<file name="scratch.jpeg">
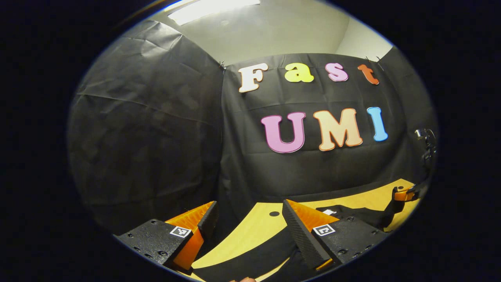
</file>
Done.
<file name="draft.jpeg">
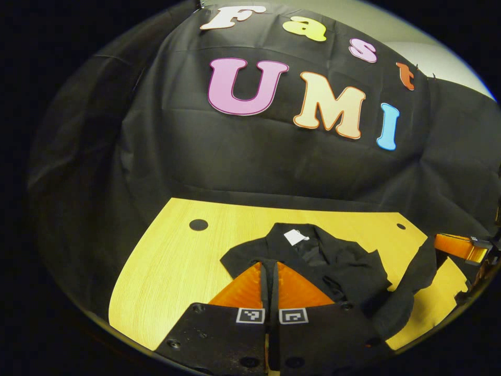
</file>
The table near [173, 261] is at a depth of 291 mm.
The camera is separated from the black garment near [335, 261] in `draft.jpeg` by 320 mm.
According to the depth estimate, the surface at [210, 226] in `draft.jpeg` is 424 mm from the camera.
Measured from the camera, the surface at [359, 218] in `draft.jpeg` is 554 mm away.
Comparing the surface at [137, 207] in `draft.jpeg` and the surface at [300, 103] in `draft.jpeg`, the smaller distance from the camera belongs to the surface at [300, 103] in `draft.jpeg`.
